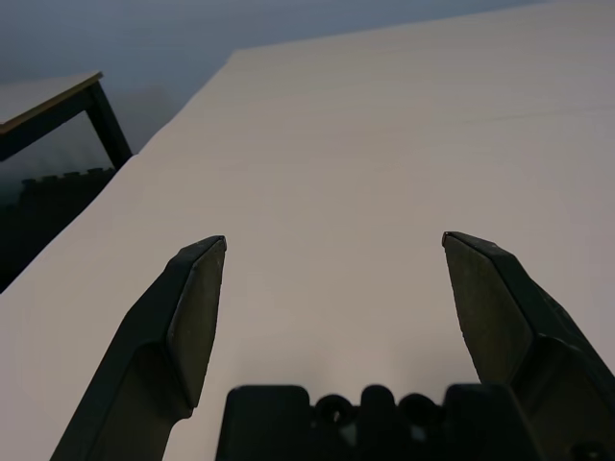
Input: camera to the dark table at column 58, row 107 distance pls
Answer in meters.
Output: 0.945 meters.
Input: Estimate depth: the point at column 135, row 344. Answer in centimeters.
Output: 7.3 centimeters.
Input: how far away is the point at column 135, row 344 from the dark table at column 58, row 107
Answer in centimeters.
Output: 110.7 centimeters.
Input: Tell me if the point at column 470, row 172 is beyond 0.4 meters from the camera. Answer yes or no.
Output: No.
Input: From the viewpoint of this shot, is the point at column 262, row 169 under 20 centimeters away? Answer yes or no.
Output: No.
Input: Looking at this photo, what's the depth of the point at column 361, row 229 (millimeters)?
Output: 288 millimeters.
